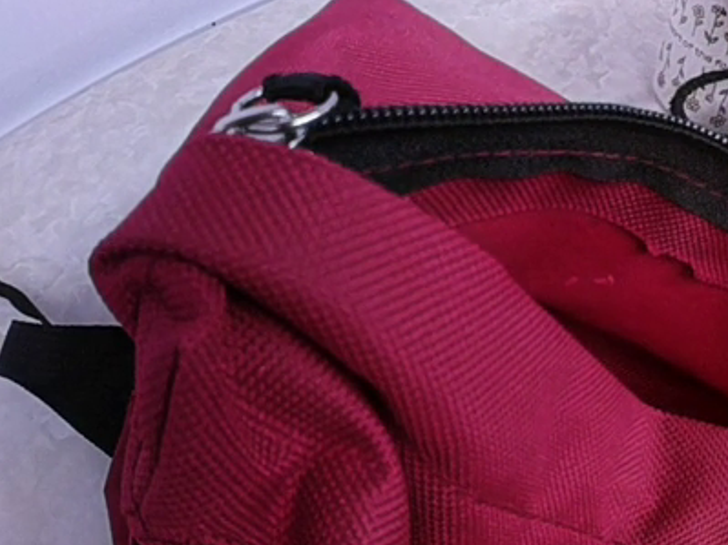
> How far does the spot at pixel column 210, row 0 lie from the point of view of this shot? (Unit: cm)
Approximately 54.3 cm
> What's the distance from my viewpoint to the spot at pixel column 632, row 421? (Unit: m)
Approximately 0.106 m
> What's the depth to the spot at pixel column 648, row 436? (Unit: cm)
Approximately 10.8 cm
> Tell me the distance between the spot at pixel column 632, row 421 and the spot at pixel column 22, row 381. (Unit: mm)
Approximately 309 mm
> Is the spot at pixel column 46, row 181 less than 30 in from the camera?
Yes
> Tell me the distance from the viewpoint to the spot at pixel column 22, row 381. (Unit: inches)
Approximately 12.2 in
